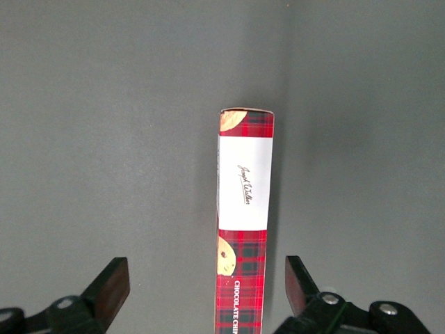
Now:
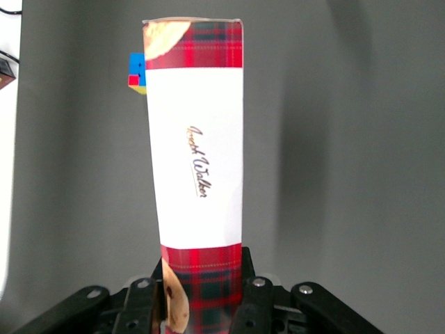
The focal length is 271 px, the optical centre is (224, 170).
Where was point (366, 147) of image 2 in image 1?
[297, 152]
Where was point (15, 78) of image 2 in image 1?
out of view
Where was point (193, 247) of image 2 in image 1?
moved
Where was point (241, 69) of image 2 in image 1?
moved
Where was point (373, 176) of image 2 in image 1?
[306, 198]
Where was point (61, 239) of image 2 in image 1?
out of view
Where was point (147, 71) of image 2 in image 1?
moved
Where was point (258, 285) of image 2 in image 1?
on the gripper
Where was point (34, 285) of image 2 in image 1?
out of view
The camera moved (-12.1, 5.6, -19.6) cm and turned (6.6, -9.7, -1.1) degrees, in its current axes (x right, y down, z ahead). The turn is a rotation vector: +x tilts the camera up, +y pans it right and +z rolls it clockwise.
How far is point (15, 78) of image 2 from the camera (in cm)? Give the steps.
Match in image 1: out of view, so can't triangulate
Depth by eye ≈ 54.1 cm
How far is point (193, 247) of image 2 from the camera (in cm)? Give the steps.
Match in image 1: it moved, so can't triangulate
Depth by eye ≈ 11.3 cm
